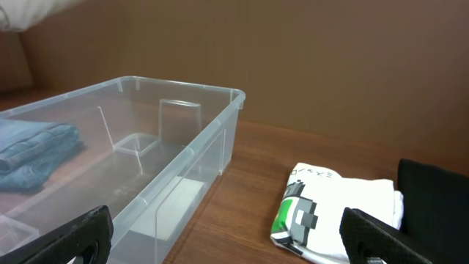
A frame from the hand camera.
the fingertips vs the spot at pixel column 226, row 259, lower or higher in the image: higher
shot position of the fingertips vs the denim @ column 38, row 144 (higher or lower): lower
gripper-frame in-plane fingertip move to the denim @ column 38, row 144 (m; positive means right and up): (-0.30, -0.09)
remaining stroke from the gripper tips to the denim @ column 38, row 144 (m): 0.24
